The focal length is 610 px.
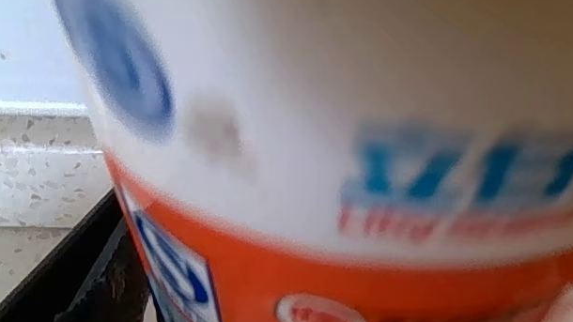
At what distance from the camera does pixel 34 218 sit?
0.698ft

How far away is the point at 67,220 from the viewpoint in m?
0.21

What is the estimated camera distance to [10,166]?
19.0cm

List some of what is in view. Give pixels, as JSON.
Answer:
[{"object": "detergent bottle", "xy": [362, 244]}]

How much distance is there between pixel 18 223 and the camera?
0.707 ft

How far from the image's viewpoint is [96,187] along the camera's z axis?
0.20 meters
